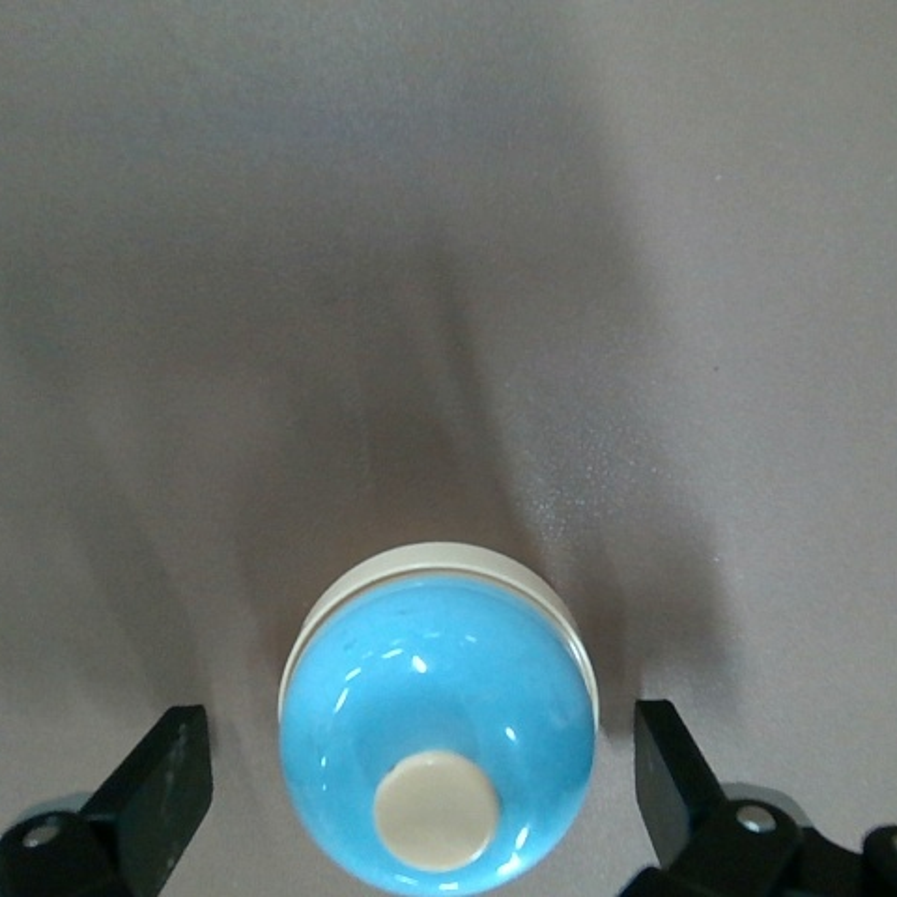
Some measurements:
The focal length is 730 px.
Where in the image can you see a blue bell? column 440, row 729
